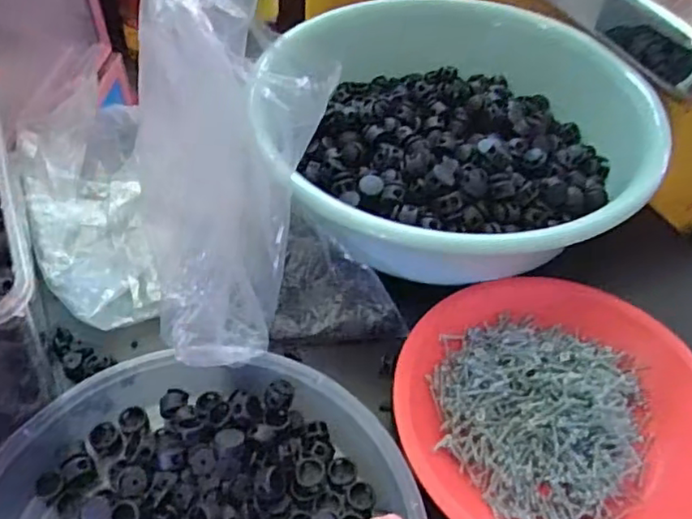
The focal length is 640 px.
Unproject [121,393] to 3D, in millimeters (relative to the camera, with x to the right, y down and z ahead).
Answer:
(-147, 88, 415)

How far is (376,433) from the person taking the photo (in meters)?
0.36

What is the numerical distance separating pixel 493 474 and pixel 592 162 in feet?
0.86

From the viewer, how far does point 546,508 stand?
36.1cm

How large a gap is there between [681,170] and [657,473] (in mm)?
326

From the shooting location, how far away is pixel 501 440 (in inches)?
15.02

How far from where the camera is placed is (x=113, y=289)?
17.29 inches

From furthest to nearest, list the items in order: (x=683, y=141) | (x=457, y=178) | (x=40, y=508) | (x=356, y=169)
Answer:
(x=683, y=141)
(x=356, y=169)
(x=457, y=178)
(x=40, y=508)

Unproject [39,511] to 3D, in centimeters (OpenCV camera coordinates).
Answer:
(-17.0, 14.0, 35.1)

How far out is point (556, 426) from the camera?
37.7 centimetres

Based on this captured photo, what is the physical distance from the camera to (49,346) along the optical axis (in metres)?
0.42

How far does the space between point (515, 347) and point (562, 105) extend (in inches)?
9.89

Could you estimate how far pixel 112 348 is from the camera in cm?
43.5

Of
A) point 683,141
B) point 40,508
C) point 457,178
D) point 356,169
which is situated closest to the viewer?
point 40,508

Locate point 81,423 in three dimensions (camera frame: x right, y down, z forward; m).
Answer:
(-0.165, 0.102, 0.395)

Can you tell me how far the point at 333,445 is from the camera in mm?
384

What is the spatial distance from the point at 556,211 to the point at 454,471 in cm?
18.7

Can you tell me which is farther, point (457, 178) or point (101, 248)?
point (101, 248)

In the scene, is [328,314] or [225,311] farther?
[328,314]

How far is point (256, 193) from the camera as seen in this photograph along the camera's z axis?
0.38 metres

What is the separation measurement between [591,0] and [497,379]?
33.4 centimetres

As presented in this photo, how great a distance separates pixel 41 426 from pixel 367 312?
0.695 ft

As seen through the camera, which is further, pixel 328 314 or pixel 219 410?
pixel 328 314
